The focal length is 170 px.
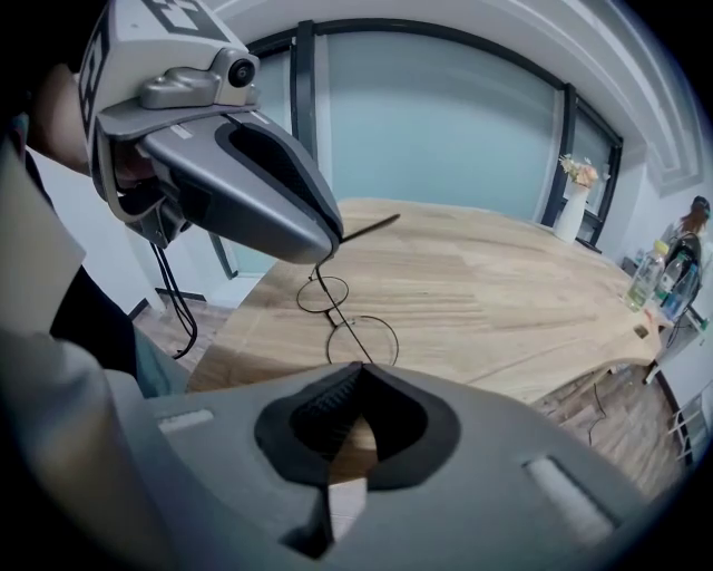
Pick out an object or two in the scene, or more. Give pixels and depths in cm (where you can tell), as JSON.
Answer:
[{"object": "wooden table", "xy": [500, 302], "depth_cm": 17.2}, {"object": "glasses", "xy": [345, 319]}]

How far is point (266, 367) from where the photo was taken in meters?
0.119

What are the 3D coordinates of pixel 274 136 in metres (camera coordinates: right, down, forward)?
(-0.055, -0.095, 0.083)

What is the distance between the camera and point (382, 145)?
2.731 feet

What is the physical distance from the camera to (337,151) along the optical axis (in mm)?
874

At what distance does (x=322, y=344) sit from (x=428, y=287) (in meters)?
0.139

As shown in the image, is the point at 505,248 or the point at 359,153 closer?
the point at 505,248

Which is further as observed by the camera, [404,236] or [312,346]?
[404,236]

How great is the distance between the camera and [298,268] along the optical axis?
0.235 metres

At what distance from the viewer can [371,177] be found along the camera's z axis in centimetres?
95.7

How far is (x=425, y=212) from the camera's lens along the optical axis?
0.503 metres

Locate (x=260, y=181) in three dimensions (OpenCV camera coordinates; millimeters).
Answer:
(-47, -48, 67)

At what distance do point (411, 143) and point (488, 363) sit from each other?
1.141 metres

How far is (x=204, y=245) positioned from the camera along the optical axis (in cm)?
117.8

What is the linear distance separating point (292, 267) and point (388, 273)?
0.452ft

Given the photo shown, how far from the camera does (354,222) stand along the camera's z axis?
0.402 meters

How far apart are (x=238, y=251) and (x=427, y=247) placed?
1.648m
